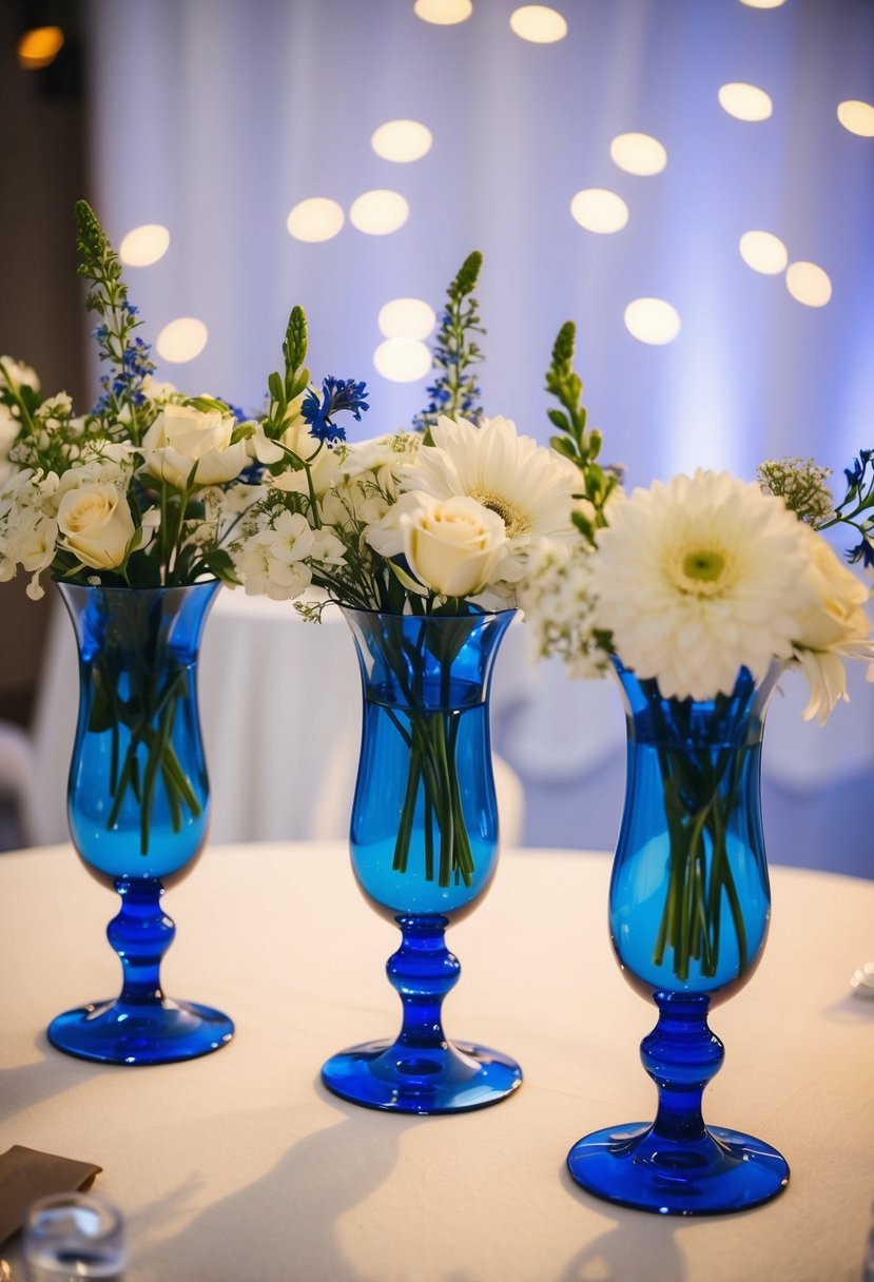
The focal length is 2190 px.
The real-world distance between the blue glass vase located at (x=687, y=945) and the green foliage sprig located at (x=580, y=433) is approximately 8.7 in.
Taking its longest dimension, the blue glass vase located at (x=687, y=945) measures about 8.6 in.
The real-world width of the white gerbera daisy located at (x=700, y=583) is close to 3.4 in.
